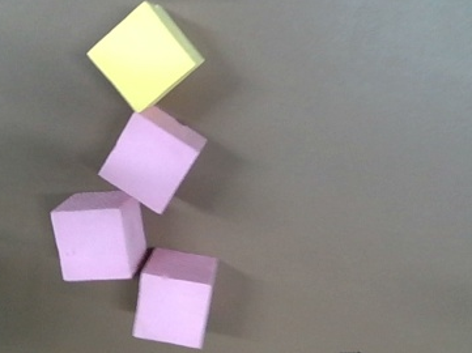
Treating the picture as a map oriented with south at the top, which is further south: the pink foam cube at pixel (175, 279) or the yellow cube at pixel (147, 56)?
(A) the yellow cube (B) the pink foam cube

A

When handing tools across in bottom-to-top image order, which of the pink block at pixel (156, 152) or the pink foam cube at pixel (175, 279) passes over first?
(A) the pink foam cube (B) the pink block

A

